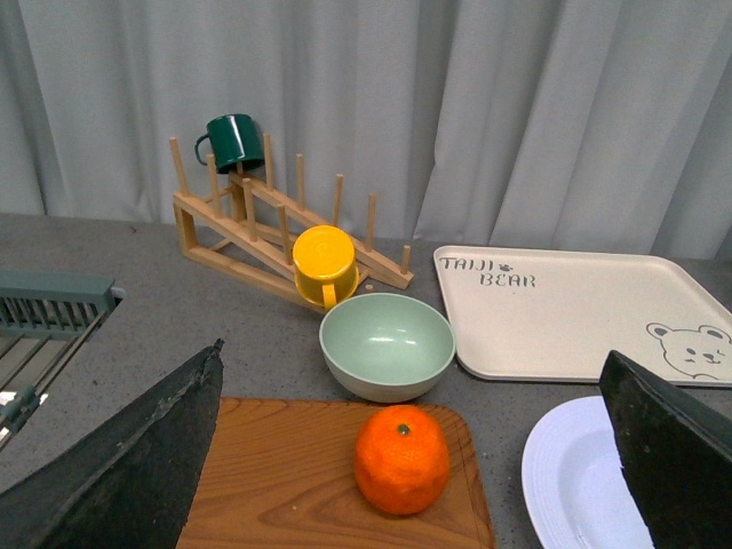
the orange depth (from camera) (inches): 12.6
